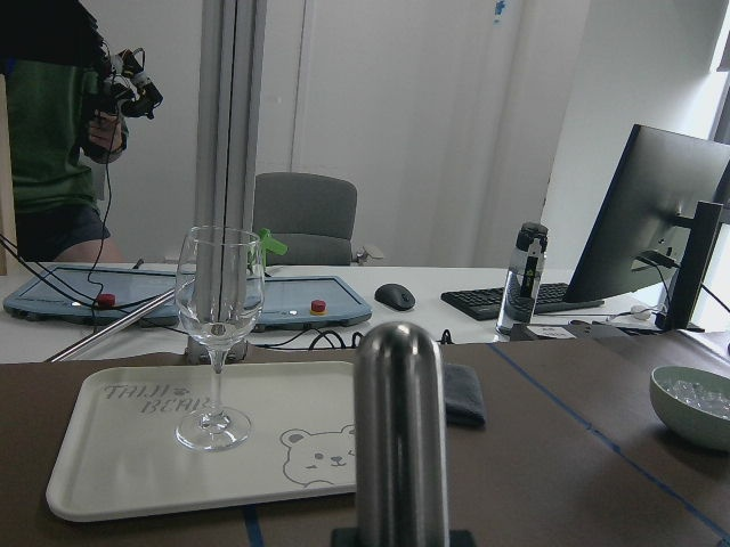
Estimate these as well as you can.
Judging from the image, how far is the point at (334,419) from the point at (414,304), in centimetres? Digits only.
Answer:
71.9
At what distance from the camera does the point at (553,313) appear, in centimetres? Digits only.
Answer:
133.4
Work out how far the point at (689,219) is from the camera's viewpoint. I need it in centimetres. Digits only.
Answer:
106.2
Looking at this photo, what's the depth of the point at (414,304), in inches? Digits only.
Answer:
49.5
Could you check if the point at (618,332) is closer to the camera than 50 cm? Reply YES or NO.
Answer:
NO.
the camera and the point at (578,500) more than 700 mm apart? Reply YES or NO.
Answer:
NO.
